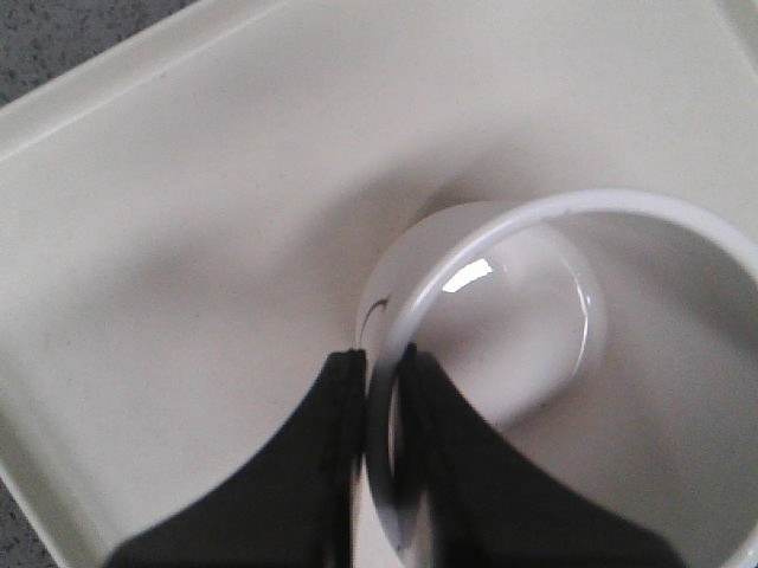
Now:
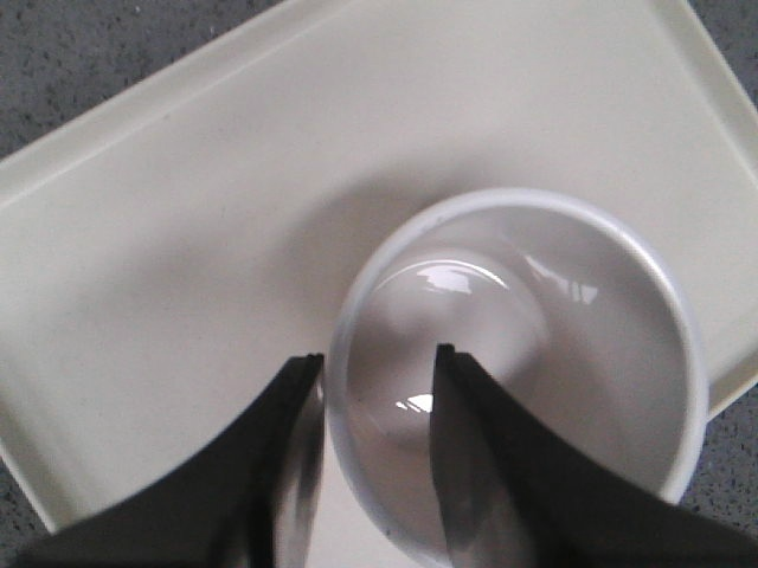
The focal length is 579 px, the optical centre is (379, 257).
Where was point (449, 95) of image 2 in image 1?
[473, 56]
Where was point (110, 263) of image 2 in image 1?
[101, 235]
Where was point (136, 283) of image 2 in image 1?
[130, 258]
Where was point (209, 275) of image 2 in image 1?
[208, 250]
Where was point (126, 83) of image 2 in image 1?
[119, 38]
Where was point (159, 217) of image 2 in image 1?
[154, 186]
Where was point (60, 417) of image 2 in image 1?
[47, 401]
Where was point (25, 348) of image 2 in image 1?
[8, 327]
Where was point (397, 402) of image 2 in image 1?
hidden
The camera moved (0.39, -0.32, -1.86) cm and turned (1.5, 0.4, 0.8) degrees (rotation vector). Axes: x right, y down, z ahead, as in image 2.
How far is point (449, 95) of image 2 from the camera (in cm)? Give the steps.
Same point in image 1: (473, 56)
Lens distortion: small
With the camera's turn undone = (473, 56) rotated by (-1.5, -0.4, -0.8) degrees = (465, 72)
Shift in y = 72 - 95 = -23 px
Pixels from centre = 72 - 257 = -185 px
Depth = (focal length * move down - pixels from centre * move ahead) / shift = (579 * (-0.32) - (-185) * (-1.86)) / (-23) = (-185.28 - 344.1) / (-23) = -529.38 / (-23) = 23.0 cm
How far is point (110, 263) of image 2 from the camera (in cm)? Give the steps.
Same point in image 1: (101, 235)
Lens distortion: small
With the camera's turn undone = (101, 235) rotated by (-1.5, -0.4, -0.8) degrees = (96, 254)
Shift in x = 96 - 110 = -14 px
Pixels from centre = 96 - 379 = -283 px
Depth = (focal length * move right - pixels from centre * move ahead) / shift = (579 * 0.39 - (-283) * (-1.86)) / (-14) = (225.81 - 526.38) / (-14) = -300.57 / (-14) = 21.5 cm
